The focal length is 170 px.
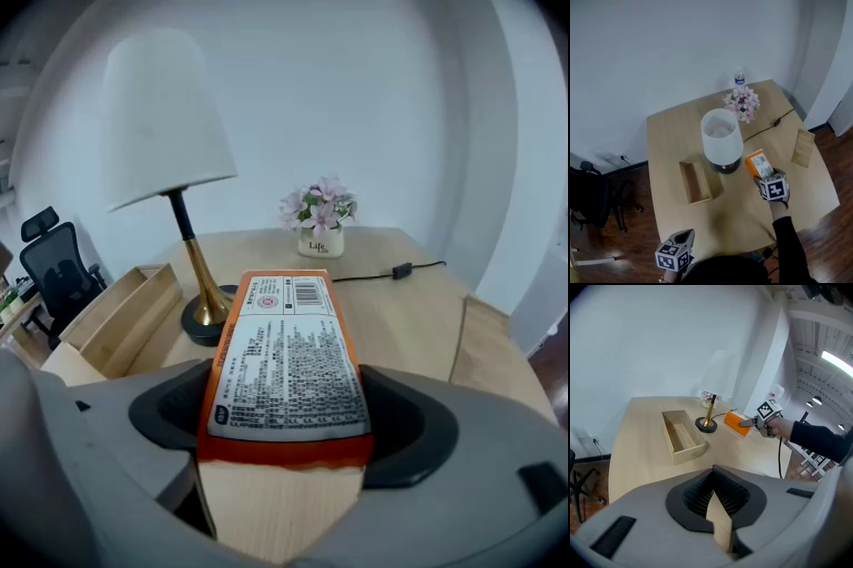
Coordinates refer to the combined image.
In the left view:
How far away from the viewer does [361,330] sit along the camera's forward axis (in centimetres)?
23.4

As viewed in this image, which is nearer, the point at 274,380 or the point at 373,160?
the point at 274,380

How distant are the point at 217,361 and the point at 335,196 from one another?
1.131 feet

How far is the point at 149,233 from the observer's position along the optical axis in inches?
29.52

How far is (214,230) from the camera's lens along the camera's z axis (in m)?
0.69

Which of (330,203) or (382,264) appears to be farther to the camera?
(382,264)

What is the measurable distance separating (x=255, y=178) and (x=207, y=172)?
512 millimetres

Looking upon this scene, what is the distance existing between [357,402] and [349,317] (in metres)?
0.20

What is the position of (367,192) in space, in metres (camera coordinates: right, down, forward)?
(0.297, -0.334, 0.522)

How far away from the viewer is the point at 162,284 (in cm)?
28.1

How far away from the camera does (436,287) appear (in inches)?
11.08

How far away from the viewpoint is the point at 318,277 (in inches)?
5.53

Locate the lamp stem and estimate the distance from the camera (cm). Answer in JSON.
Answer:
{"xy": [195, 258], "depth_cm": 21.1}

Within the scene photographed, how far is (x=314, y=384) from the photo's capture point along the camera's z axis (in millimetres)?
75

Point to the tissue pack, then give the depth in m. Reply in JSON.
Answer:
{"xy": [287, 356], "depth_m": 0.090}

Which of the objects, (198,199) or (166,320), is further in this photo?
(198,199)

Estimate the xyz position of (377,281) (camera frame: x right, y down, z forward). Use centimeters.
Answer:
(19.7, -0.6, 32.3)

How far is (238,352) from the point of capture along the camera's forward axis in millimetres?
92

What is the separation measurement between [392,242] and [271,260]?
1.290 ft
